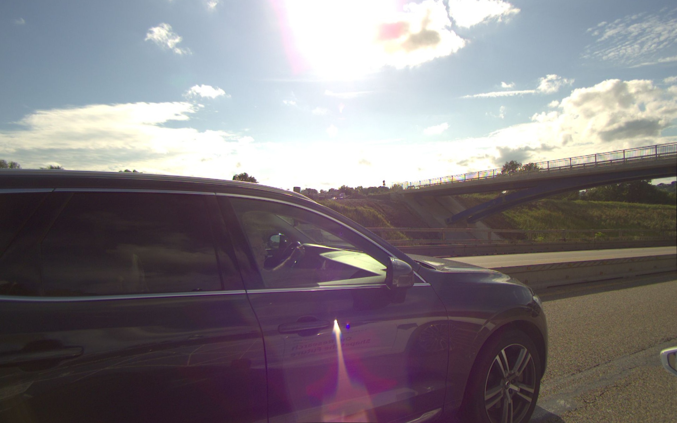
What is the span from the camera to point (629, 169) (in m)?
35.8

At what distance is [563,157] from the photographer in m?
39.2

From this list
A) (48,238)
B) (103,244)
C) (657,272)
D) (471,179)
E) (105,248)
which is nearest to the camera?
(48,238)

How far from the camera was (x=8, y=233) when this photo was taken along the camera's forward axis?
4.13ft

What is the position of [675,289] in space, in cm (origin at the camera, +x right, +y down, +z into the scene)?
(704, 153, 731)

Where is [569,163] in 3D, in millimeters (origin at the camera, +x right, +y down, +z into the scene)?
(25434, -5370, 38632)

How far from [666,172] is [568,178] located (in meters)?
8.84

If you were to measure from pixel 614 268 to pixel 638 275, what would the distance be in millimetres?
579

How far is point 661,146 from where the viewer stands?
3170 cm

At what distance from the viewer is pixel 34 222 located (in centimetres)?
140

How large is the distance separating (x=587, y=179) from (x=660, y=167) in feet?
21.4

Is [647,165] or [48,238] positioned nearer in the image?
[48,238]

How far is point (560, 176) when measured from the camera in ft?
138

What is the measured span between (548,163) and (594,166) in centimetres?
489

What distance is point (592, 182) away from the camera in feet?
141

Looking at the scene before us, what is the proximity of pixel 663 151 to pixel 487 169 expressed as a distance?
61.9ft

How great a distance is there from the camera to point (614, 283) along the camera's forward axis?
308 inches

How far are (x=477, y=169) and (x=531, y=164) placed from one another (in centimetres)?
799

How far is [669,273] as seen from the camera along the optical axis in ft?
31.1

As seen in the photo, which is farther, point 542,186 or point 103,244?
point 542,186

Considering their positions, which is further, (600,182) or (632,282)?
(600,182)

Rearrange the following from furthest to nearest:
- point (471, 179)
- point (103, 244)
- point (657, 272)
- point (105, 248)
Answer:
point (471, 179)
point (657, 272)
point (103, 244)
point (105, 248)

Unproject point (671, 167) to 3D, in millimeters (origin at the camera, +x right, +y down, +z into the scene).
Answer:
(31297, -4223, 32899)
